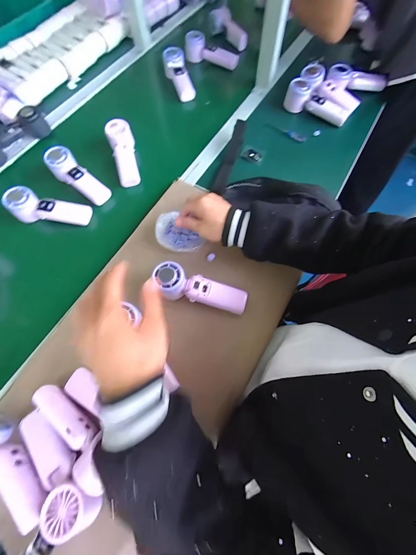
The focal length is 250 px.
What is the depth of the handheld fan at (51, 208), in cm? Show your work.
Edge pixels: (1, 197), (88, 223)
Actual size ≈ 19.9 cm
Size in pixels = √((88 - 1)² + (223 - 197)²) = 91 px
Distance from the camera = focal length · actual size / size in pixels = 250 · 19.9 / 91 = 54.7 cm
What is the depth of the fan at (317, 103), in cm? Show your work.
Edge pixels: (285, 93), (349, 114)
Actual size ≈ 17.8 cm
Size in pixels = √((349 - 285)² + (114 - 93)²) = 67 px
Distance from the camera = focal length · actual size / size in pixels = 250 · 17.8 / 67 = 66.4 cm
